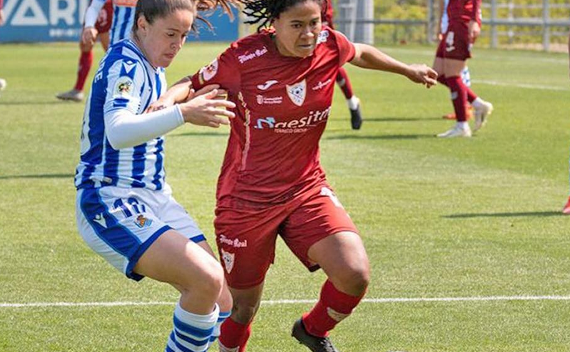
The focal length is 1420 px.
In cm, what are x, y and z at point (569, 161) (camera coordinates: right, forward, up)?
(267, 1335, 13)

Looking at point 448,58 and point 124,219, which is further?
point 448,58

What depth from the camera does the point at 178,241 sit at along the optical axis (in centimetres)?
529

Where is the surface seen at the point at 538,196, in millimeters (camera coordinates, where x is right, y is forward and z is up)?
(2002, 11223, -160)

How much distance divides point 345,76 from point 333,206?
9920 millimetres

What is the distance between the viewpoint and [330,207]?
5.92 m

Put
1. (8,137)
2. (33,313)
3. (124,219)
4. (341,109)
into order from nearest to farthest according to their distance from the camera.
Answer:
(124,219), (33,313), (8,137), (341,109)

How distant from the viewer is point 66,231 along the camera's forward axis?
961 cm

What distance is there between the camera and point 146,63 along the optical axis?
5455mm

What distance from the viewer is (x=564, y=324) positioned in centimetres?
684

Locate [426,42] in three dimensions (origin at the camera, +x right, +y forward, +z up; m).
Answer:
(3.89, 38.90, 3.65)

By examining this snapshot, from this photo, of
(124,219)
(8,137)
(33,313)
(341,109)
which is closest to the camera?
(124,219)

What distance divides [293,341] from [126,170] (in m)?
1.53

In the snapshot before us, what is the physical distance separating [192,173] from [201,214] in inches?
90.0

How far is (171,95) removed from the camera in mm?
5408

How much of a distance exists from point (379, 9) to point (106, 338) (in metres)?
39.6

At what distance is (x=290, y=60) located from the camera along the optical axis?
597cm

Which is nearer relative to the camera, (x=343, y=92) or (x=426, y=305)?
(x=426, y=305)

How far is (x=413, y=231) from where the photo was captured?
957 cm

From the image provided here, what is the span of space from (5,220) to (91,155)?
4801 millimetres

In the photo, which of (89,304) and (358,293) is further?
(89,304)

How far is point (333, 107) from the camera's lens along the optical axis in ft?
65.9

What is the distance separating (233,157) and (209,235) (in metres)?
3.54
